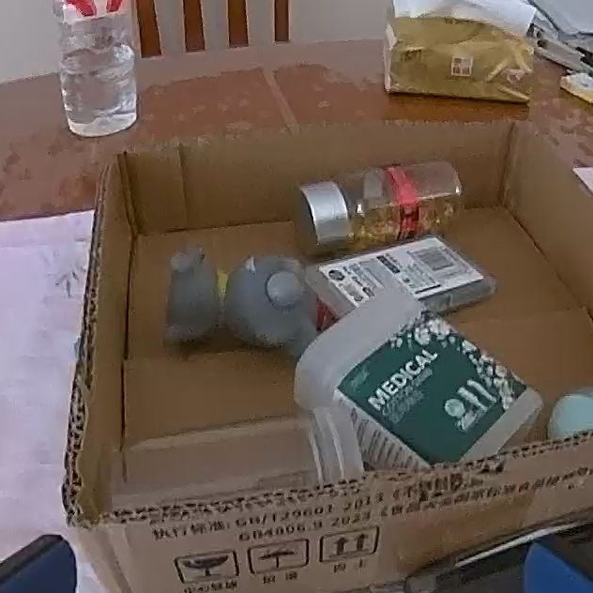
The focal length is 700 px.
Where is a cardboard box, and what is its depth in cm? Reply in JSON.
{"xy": [216, 550], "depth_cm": 21.4}
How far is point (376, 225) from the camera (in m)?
0.37
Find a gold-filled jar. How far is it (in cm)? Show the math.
Pixel: (380, 205)
Endpoints: (369, 168), (387, 244)
Span in the image = sqrt((387 - 369)^2 + (244 - 168)^2) = 78 px
Physical span: about 4.3 cm
Distance = focal length * physical span / span in the image = 700 * 4.3 / 78 = 38.6 cm
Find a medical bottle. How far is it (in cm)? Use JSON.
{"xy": [418, 390], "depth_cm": 25.9}
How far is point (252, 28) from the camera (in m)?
1.18
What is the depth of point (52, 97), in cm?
58.6
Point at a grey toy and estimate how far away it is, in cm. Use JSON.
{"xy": [239, 301], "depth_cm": 30.3}
